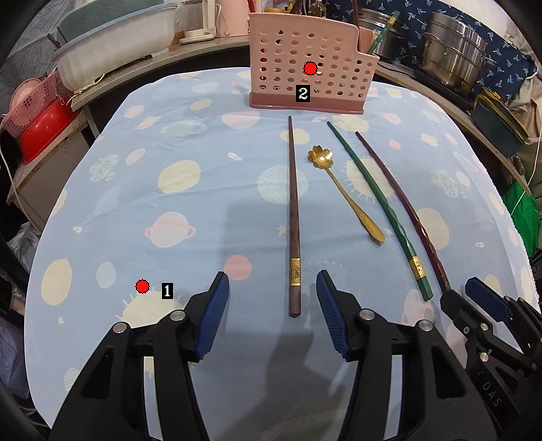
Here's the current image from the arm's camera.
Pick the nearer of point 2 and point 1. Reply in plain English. Point 1 is nearer.
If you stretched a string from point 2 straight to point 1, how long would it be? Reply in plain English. About 30.8 cm apart.
